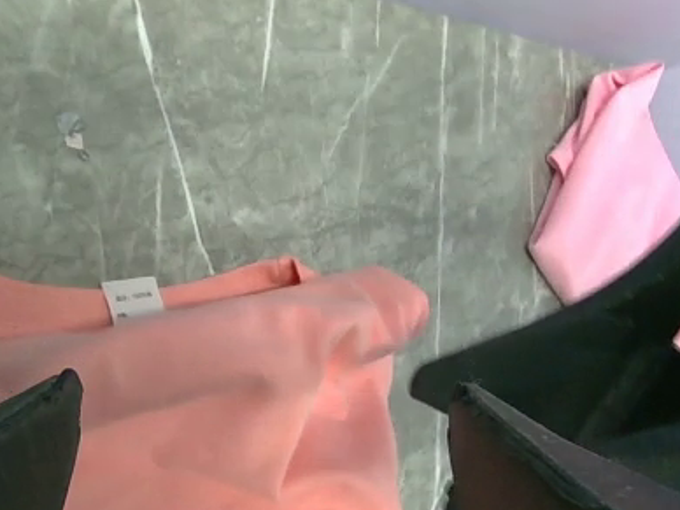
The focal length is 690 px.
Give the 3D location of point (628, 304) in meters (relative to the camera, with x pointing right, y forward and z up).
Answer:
(0.093, 0.227, -0.016)

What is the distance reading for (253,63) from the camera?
0.346m

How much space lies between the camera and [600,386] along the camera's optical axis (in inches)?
9.15

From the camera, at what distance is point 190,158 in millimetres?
312

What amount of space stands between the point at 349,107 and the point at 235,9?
0.085 metres

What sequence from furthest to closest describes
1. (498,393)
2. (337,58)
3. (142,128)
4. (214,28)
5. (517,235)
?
(517,235)
(337,58)
(214,28)
(142,128)
(498,393)

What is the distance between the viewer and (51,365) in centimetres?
23.1

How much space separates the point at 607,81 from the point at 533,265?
0.182 m

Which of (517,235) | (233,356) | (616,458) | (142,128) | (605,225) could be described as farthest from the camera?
(605,225)

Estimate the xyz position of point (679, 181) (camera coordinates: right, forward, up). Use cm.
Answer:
(31.4, 66.6, 6.7)

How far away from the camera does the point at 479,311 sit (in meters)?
0.464

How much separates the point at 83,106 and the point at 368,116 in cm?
17.7

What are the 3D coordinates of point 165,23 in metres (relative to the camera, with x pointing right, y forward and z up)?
(-0.079, 0.312, 0.104)

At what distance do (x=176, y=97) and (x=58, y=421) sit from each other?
0.686ft

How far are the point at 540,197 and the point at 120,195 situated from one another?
0.354 m

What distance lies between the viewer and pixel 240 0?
34.6cm

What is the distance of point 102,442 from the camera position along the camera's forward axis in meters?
0.237

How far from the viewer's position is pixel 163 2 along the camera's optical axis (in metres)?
0.313

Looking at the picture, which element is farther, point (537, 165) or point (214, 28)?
point (537, 165)

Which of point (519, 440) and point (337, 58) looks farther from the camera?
point (337, 58)

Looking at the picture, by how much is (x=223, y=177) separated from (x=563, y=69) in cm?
37.7

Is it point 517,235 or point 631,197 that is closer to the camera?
point 517,235

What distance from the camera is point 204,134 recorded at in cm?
31.9
